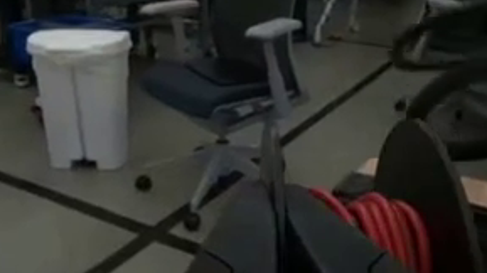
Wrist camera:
Question: What's the biggest dimension of the white bin?
Answer: 0.63 m

Question: Does the width of the white bin exceed 0.3 m? Reply YES or NO.
Answer: YES

